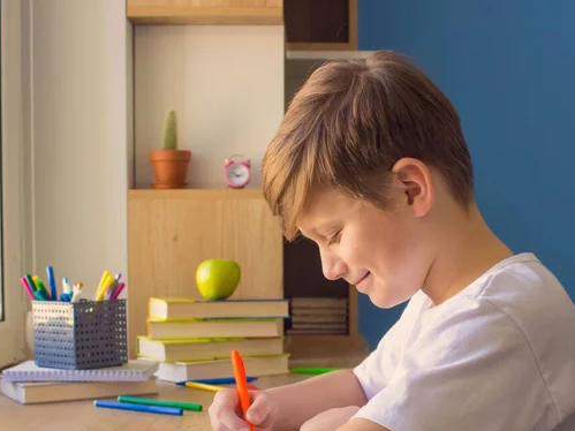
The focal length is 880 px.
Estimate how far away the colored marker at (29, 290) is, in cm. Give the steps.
Opposite edges: (22, 276), (33, 300)
Real span across the view ≈ 4.3 cm
Apparent span = √((33 − 22)² + (300 − 276)²) = 26 px
Depth = focal length × real span ÷ apparent span = 880 × 4.3 ÷ 26 = 145.5 cm
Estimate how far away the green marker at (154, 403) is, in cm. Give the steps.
Opposite edges: (117, 398), (202, 407)
Real span across the view ≈ 11.9 cm
Apparent span = √((202 − 117)² + (407 − 398)²) = 85 px
Depth = focal length × real span ÷ apparent span = 880 × 11.9 ÷ 85 = 123.2 cm
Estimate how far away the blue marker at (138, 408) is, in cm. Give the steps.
Opposite edges: (93, 402), (183, 413)
Real span across the view ≈ 12.4 cm
Apparent span = √((183 − 93)² + (413 − 402)²) = 91 px
Depth = focal length × real span ÷ apparent span = 880 × 12.4 ÷ 91 = 119.9 cm
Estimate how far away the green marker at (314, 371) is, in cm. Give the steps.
Opposite edges: (290, 369), (337, 369)
Real span across the view ≈ 8.2 cm
Apparent span = 337 − 290 = 47 px
Depth = focal length × real span ÷ apparent span = 880 × 8.2 ÷ 47 = 153.5 cm
